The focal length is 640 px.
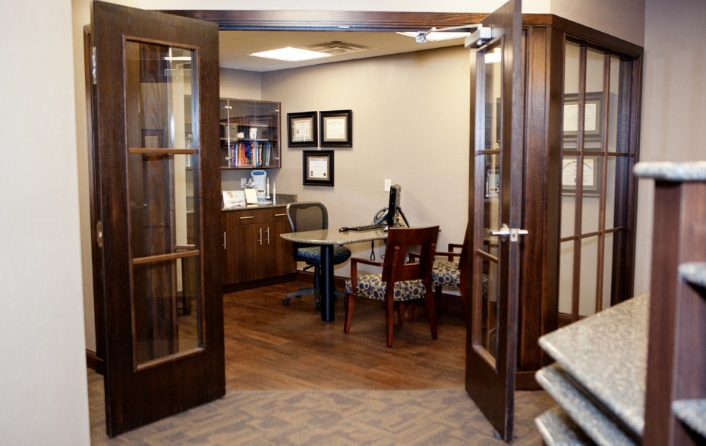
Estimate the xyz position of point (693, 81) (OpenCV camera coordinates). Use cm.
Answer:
(216, -90, 409)

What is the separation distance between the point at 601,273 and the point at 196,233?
97.9 inches

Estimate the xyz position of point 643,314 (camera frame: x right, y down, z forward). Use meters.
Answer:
(0.91, 0.28, 2.01)

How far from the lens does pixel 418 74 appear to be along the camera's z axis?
5.89 meters

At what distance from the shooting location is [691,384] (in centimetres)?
106

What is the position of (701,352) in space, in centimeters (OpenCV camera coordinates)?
(57, 21, 105)

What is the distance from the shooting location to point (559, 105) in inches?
141

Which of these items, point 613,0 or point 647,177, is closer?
point 647,177

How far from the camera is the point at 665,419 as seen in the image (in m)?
1.08

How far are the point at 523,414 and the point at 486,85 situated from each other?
1.68 meters

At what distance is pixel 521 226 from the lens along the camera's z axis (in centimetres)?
354

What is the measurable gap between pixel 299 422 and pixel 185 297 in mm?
861

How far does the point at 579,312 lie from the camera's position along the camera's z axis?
12.8 feet

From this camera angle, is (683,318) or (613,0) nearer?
(683,318)

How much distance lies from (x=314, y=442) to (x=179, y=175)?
4.83 feet

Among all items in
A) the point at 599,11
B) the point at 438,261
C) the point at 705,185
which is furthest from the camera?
the point at 438,261

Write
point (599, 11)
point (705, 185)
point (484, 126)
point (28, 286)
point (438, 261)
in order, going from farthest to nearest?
1. point (438, 261)
2. point (599, 11)
3. point (484, 126)
4. point (28, 286)
5. point (705, 185)

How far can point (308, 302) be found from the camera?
19.8 feet

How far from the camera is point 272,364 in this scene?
4.17 m

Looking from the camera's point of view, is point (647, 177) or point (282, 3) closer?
point (647, 177)

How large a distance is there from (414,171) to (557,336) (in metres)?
4.26

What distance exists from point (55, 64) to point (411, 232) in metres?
2.81

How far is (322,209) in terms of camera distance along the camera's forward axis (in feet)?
19.8
